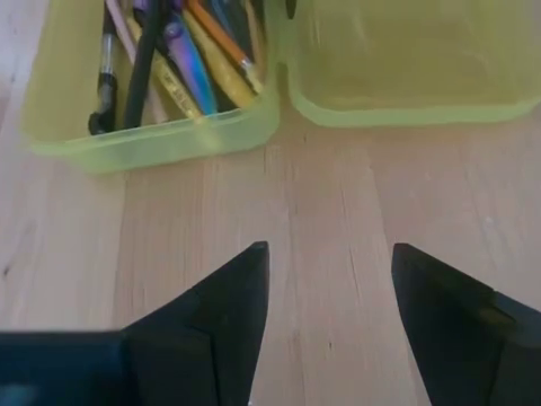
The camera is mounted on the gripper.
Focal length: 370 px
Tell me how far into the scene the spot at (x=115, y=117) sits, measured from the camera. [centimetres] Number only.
22.9

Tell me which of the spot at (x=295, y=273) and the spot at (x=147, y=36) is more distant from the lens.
spot at (x=147, y=36)

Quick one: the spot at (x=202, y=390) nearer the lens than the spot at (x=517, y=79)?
yes

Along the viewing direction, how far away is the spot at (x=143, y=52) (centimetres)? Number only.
22.6

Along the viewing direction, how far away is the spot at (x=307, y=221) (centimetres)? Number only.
18.6

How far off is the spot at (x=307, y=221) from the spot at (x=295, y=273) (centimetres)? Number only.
2.7

